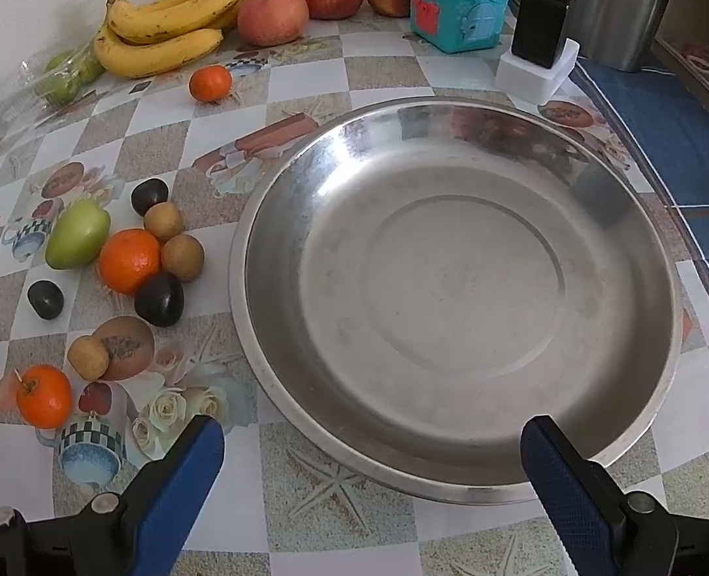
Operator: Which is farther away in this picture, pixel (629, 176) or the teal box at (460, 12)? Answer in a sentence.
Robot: Looking at pixel (629, 176) and the teal box at (460, 12), the one further back is the teal box at (460, 12).
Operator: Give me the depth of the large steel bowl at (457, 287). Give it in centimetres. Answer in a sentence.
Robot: The large steel bowl at (457, 287) has a depth from the camera of 21 cm.
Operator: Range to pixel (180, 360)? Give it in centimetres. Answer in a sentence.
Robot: Relative to the camera, pixel (180, 360) sits at a depth of 20 cm.
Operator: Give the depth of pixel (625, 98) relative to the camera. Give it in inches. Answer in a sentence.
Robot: Relative to the camera, pixel (625, 98) sits at a depth of 12 in.
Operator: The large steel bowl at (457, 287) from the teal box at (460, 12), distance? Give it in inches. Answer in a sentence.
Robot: Measured in 3D, the distance from the large steel bowl at (457, 287) to the teal box at (460, 12) is 10 in.
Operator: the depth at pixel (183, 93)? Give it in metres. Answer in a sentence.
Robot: Measured from the camera, pixel (183, 93) is 0.32 m away.
